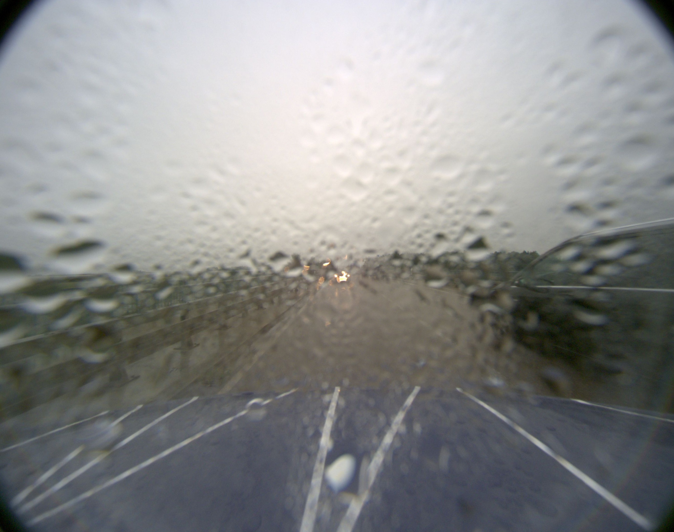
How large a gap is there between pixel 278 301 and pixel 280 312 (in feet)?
7.95

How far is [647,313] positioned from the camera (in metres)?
2.25

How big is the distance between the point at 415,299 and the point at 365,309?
3306 mm

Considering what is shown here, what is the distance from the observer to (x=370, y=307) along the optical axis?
887 centimetres

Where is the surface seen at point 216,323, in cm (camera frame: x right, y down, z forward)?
(-259, 117, 504)

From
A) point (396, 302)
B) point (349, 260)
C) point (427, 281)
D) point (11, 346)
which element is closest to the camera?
point (11, 346)

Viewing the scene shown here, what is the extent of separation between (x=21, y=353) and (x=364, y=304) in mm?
8541

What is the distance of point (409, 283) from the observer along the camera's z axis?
19.5 m

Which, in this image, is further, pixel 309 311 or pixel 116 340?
pixel 309 311

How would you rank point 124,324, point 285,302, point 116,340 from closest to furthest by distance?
point 116,340
point 124,324
point 285,302

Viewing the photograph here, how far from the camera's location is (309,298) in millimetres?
12859

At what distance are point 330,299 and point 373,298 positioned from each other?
85.3 inches

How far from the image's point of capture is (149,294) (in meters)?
6.76

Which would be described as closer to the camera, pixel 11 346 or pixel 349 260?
pixel 11 346

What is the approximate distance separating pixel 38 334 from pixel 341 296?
9.70 meters

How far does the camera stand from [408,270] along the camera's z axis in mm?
28027

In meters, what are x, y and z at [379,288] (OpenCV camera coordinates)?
(2.75, 1.31, 15.91)

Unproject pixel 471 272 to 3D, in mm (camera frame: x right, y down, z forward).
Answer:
(8058, 215, 14303)

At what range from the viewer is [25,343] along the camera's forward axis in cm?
407

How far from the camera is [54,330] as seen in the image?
4.49 metres

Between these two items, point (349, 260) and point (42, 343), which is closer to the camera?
point (42, 343)

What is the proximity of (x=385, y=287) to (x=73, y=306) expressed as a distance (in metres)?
14.4

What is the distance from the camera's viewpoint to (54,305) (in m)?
4.51
